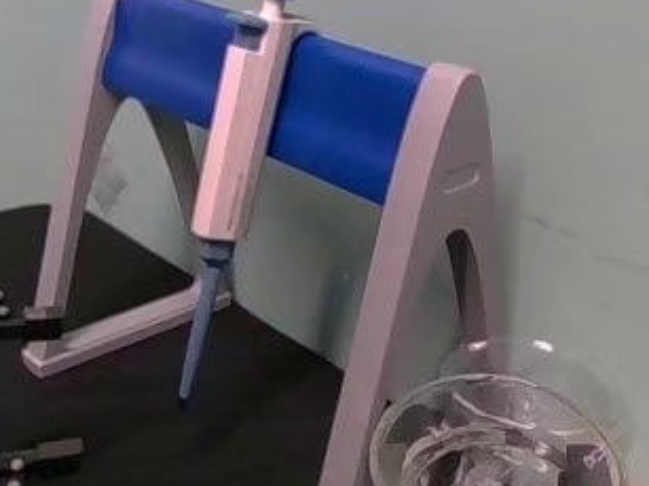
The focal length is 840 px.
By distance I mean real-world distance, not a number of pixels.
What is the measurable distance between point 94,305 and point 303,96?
350mm

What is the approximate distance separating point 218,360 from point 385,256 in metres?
0.282

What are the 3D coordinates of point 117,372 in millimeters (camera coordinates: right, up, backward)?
(-144, -92, -620)

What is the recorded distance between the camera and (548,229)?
462 mm

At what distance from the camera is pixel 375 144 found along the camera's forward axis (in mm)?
406

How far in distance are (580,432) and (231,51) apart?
318 millimetres

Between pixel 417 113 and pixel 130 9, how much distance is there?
24.6 centimetres

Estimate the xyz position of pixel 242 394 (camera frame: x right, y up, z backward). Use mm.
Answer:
(-56, -106, -604)

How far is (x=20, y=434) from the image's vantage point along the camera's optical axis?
1.829 ft

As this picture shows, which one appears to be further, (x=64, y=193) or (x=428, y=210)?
(x=64, y=193)

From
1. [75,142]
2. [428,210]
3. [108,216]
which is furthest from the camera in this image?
[108,216]

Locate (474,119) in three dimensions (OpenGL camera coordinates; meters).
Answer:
(0.071, 0.058, -0.384)

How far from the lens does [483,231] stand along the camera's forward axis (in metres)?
0.423

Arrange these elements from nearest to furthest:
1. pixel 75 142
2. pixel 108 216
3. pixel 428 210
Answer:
pixel 428 210 < pixel 75 142 < pixel 108 216

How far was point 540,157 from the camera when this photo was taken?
0.454 m

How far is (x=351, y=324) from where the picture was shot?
2.025 feet

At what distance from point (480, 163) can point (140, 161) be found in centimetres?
45.4

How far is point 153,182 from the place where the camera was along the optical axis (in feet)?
2.552

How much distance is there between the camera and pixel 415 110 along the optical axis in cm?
37.9

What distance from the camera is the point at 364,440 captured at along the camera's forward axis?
1.349 feet

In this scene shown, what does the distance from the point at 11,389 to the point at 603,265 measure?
1.320 ft

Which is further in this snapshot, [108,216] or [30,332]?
[108,216]

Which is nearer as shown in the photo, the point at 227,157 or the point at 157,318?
the point at 227,157
